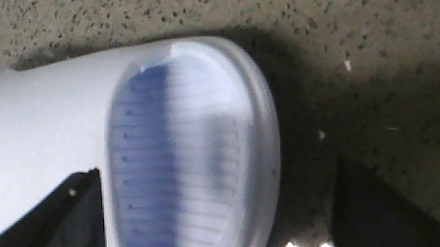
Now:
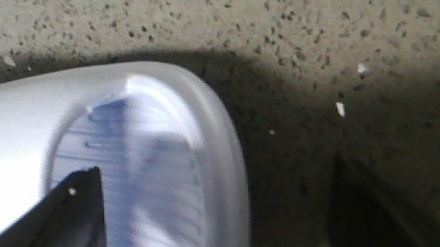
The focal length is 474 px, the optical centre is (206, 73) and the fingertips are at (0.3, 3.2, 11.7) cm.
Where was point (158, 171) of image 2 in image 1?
[202, 123]
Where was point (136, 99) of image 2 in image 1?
[180, 62]
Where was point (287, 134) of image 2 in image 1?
[303, 91]
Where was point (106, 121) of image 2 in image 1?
[147, 89]
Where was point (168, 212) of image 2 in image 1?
[208, 157]
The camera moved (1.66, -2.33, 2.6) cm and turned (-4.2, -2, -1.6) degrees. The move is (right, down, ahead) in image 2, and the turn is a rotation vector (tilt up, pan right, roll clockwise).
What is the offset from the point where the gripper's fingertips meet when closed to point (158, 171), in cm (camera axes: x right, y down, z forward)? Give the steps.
Same point in image 1: (202, 123)
Lens distortion: small
With the camera's turn undone = (202, 123) rotated by (4.2, 2, 1.6) degrees = (218, 88)
Disparity in y = 88 − 171 = -83 px
Pixels from centre = 88 − 73 = 15 px
Depth = (focal length × move down − pixels from centre × move ahead) ÷ disparity = (474 × (-2.33) − 15 × 2.6) ÷ (-83) = (-1104.42 − 39) ÷ (-83) = -1143.42 ÷ (-83) = 13.8 cm
Right of the camera = (x − centre x) × depth ÷ focal length = (158 − 206) × 13.8 ÷ 474 = -1.4 cm
Down from the camera = (y − centre y) × depth ÷ focal length = (171 − 73) × 13.8 ÷ 474 = 2.9 cm
From the fingertips = (right, down, depth) − fingertips = (-1.4, 2.9, 13.8) − (0.3, 3.2, 11.7) = (-1.7, -0.3, 2.1) cm
Between the fingers? no
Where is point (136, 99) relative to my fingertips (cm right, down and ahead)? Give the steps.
Same point in image 1: (180, 62)
Lens distortion: small
With the camera's turn undone = (180, 62) rotated by (4.2, 2, 1.6) degrees = (197, 27)
Disparity in y = 27 − 99 = -72 px
Pixels from centre = 27 − 73 = -46 px
Depth = (focal length × move down − pixels from centre × move ahead) ÷ disparity = (474 × (-2.33) − (-46) × 2.6) ÷ (-72) = (-1104.42 − (-119.6)) ÷ (-72) = -984.82 ÷ (-72) = 13.7 cm
Right of the camera = (x − centre x) × depth ÷ focal length = (136 − 206) × 13.7 ÷ 474 = -2.0 cm
Down from the camera = (y − centre y) × depth ÷ focal length = (99 − 73) × 13.7 ÷ 474 = 0.8 cm
From the fingertips = (right, down, depth) − fingertips = (-2.0, 0.8, 13.7) − (0.3, 3.2, 11.7) = (-2.3, -2.4, 2.0) cm
Between the fingers? no
